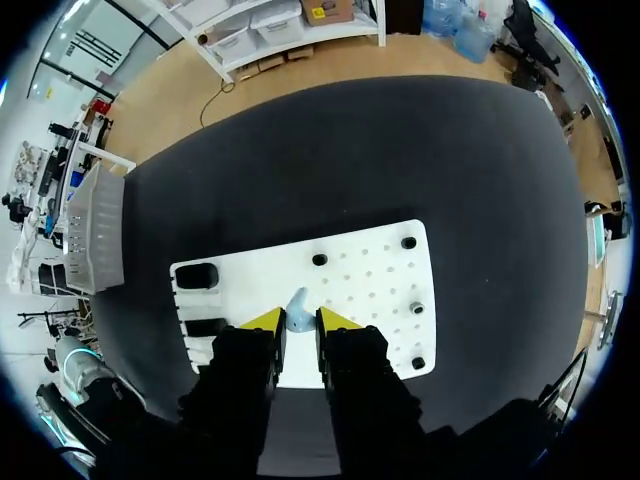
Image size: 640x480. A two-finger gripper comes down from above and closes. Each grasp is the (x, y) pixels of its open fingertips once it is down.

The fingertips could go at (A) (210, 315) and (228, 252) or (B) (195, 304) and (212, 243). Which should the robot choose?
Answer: B

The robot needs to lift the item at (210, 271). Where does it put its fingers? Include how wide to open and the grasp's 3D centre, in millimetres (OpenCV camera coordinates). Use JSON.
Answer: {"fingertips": [[198, 254], [204, 297]], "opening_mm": 49, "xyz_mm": [-120, 48, 214]}

